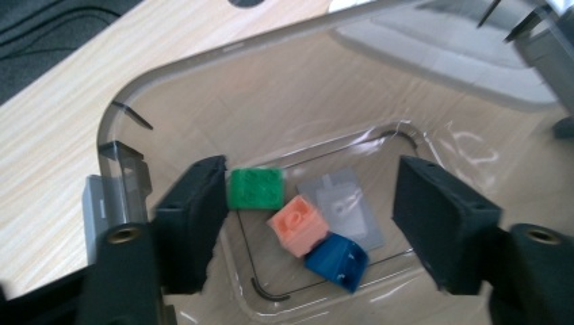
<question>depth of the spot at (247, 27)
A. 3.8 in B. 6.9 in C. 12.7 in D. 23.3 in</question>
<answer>C.</answer>
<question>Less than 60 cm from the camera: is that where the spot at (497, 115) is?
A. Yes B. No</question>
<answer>A.</answer>
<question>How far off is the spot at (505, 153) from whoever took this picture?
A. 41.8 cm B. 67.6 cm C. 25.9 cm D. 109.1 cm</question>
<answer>C.</answer>
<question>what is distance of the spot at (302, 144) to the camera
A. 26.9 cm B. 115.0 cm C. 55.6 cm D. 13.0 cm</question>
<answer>A.</answer>
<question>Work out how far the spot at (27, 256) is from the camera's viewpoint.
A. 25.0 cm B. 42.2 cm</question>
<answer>A.</answer>
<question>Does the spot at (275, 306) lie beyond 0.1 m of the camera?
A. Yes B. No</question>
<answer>A.</answer>
